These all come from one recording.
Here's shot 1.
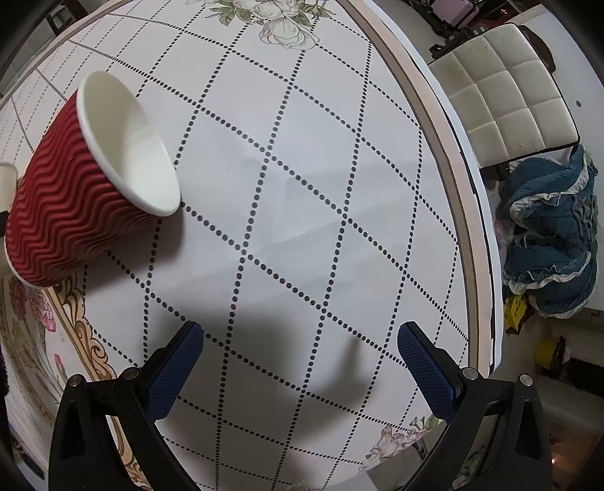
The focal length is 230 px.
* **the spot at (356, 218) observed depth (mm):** 151
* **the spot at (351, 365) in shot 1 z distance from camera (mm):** 156
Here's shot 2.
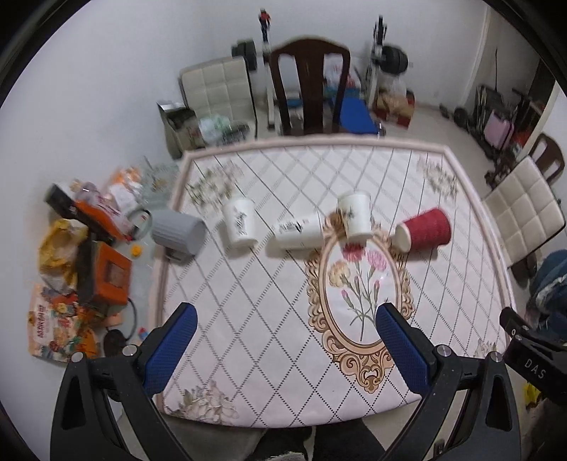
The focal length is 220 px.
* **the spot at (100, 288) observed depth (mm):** 325
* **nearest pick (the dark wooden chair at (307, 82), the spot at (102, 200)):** spot at (102, 200)
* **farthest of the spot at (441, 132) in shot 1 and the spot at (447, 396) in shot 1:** spot at (441, 132) in shot 1
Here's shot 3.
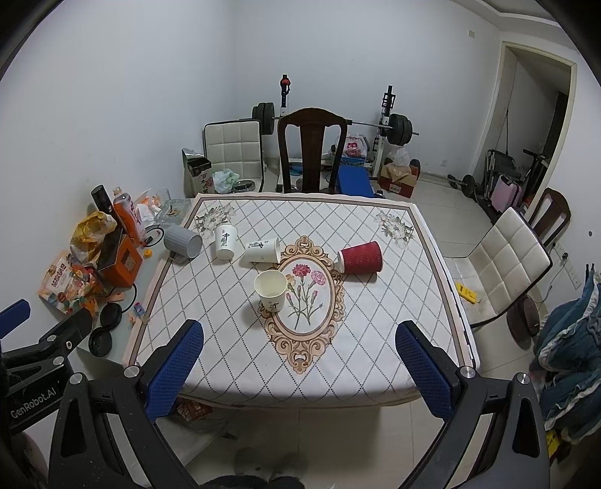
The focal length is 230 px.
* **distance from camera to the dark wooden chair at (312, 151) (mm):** 1326
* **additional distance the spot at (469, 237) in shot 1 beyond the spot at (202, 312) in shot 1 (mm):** 46
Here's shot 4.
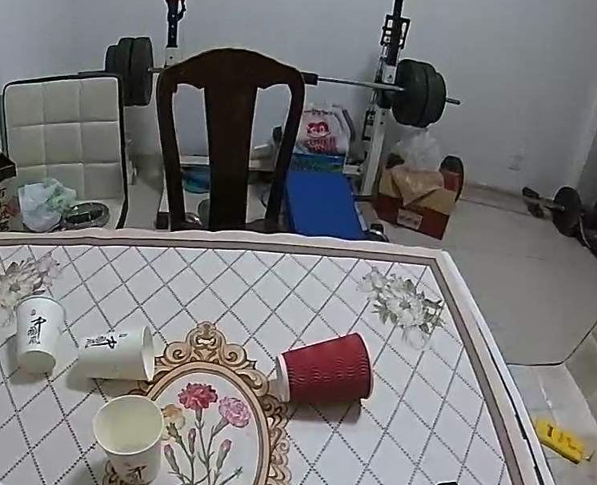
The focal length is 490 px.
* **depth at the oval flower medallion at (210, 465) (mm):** 517
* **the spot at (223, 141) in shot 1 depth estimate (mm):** 130
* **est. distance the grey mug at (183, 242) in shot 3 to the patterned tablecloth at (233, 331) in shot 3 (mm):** 297
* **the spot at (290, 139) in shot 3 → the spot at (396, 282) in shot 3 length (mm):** 2150
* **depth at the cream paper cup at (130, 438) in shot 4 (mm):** 465
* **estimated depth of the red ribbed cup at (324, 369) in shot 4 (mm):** 586
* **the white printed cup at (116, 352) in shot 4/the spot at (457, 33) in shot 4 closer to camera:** white printed cup at (116, 352) in shot 4
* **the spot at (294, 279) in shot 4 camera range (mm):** 827
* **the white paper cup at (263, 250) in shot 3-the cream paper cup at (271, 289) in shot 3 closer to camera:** cream paper cup
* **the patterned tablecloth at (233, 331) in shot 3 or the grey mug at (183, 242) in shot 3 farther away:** grey mug
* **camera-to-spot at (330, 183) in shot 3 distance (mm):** 1528
